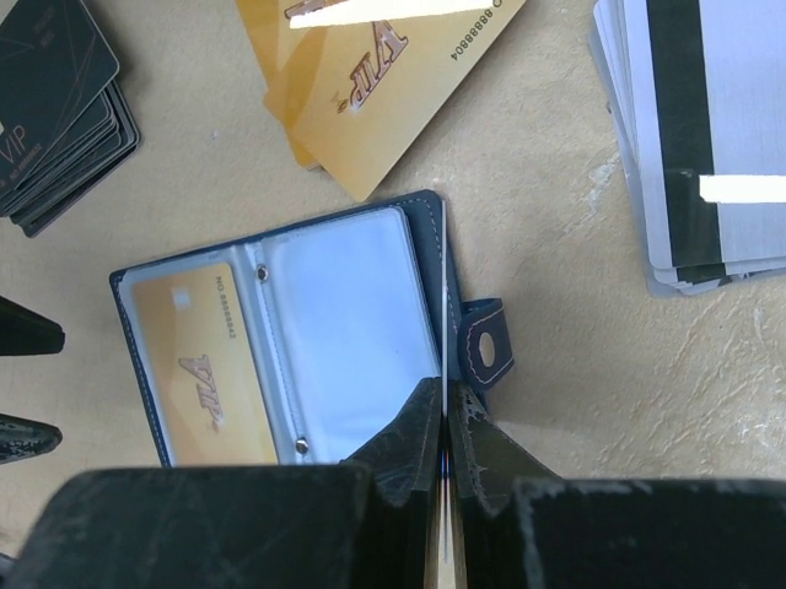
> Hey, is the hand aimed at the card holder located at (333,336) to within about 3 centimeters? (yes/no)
No
